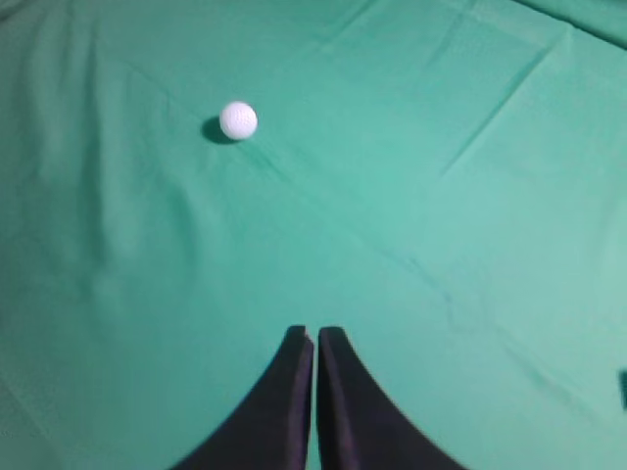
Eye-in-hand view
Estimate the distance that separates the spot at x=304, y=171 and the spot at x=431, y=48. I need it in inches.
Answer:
8.6 inches
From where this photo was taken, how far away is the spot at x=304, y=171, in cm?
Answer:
Around 50.1 centimeters.
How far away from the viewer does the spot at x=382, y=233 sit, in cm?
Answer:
Approximately 46.2 centimeters.
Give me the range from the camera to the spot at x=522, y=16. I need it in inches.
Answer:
Approximately 22.6 inches.
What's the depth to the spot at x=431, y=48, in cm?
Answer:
Looks like 56.3 centimeters.
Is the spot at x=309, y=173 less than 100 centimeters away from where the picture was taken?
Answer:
Yep
